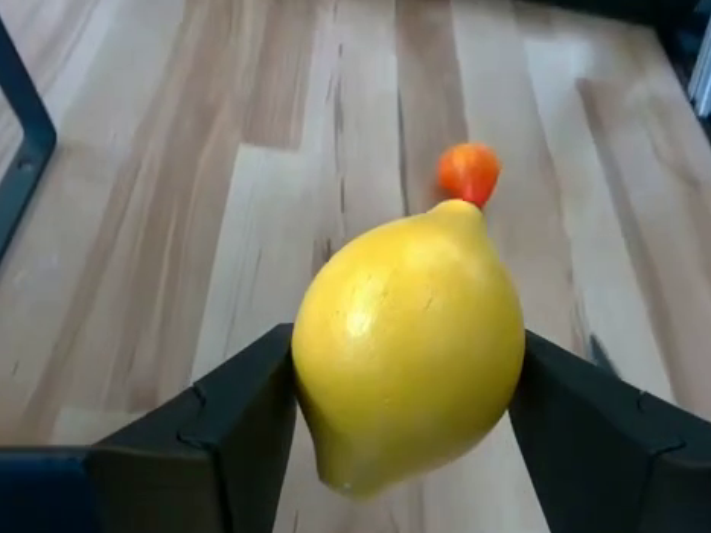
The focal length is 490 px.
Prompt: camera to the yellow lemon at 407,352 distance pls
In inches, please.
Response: It's about 3in away.

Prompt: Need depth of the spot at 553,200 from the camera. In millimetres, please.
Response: Estimated at 286mm.

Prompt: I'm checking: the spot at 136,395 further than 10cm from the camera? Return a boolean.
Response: True

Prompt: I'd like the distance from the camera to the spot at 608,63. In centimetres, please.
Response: It's 37cm away.

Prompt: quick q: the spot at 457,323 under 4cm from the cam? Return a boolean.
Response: False

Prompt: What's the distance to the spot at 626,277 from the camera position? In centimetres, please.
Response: It's 27cm away.

